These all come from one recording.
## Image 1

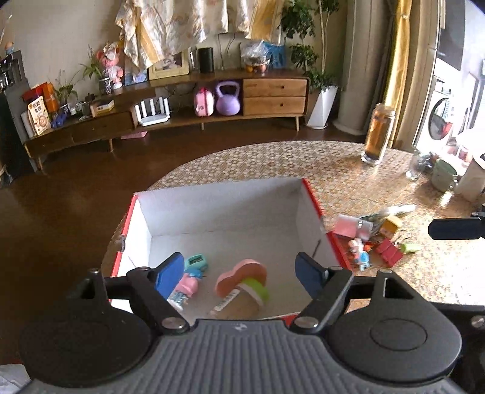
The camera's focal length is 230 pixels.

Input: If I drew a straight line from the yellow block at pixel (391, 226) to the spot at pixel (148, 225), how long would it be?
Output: 44.2cm
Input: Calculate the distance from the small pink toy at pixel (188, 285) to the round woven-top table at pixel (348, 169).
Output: 49.4cm
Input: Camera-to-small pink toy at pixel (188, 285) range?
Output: 30.1cm
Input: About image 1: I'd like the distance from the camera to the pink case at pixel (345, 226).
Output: 36.9cm
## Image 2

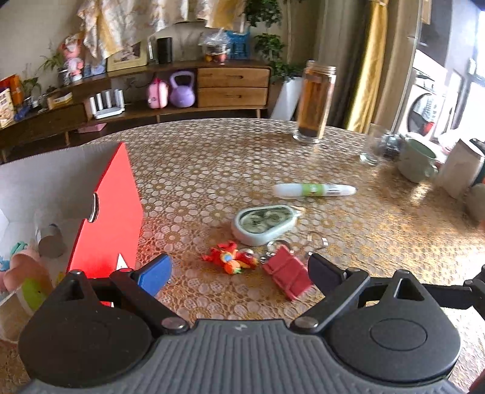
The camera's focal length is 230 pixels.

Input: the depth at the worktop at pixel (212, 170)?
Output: 36.4cm
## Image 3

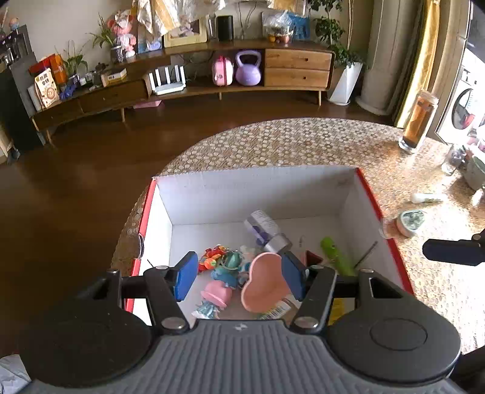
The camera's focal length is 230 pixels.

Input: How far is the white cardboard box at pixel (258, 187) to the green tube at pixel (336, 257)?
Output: 15.0cm
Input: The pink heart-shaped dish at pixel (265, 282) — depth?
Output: 25.4cm
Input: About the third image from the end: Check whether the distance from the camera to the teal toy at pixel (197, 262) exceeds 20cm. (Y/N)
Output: Y
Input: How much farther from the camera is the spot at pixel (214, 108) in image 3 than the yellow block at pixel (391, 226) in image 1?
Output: 124.2cm
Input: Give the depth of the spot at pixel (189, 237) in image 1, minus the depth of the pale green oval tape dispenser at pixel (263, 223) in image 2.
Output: 13.3cm
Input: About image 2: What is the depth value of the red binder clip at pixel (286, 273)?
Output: 21.4cm
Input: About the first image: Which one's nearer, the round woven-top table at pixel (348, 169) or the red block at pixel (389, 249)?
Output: The red block
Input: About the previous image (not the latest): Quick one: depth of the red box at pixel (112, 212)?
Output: 17.7cm
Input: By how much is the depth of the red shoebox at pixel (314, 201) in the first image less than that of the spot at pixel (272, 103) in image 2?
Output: 130.8cm
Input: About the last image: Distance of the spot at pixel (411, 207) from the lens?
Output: 36.3cm
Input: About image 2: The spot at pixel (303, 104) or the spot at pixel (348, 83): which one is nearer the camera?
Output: The spot at pixel (303, 104)
